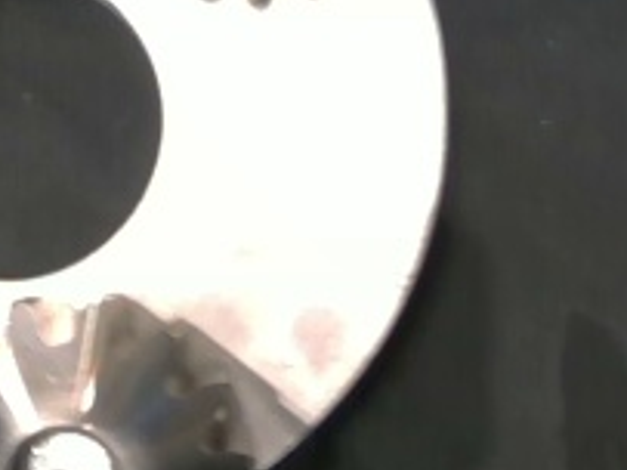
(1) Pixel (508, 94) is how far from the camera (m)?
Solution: 0.174
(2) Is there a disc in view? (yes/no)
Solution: Yes.
